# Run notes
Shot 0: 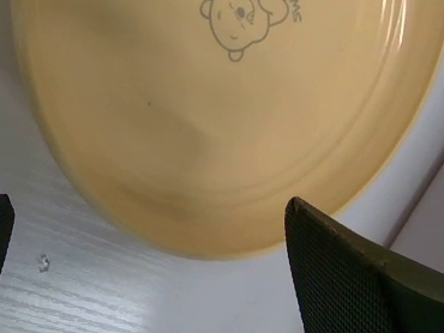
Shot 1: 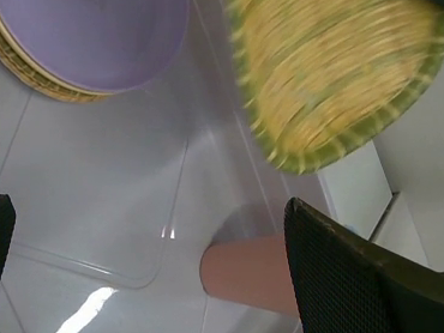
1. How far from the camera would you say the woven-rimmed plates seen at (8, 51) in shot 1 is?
Its depth is about 13.6 inches.
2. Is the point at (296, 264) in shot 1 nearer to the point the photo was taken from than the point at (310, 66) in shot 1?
Yes.
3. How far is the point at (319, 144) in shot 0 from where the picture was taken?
Looks like 9.3 inches.
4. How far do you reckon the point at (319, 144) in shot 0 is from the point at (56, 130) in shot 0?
Roughly 5.3 inches.
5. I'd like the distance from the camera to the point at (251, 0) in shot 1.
Approximately 9.7 inches.
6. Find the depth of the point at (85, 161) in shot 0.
6.5 inches or so.
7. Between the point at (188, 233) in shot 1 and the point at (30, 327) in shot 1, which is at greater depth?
It's the point at (188, 233) in shot 1.
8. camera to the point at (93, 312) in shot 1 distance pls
Looks like 16.2 inches.
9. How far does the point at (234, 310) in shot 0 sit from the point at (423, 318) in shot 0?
About 7.3 inches, straight-line.
